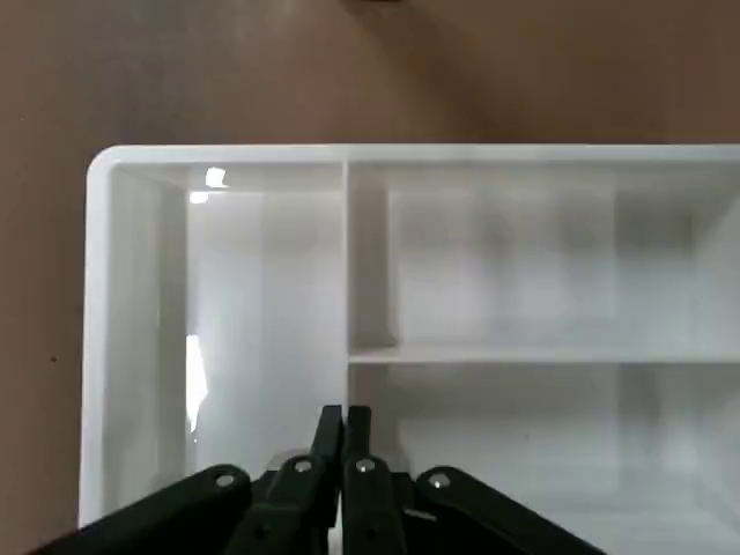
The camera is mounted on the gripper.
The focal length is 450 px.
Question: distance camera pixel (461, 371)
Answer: 7.2 in

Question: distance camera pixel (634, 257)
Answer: 7.1 in

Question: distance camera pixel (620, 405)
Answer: 6.9 in

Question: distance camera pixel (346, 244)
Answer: 7.1 in

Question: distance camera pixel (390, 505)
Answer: 3.5 in

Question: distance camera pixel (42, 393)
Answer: 11.7 in

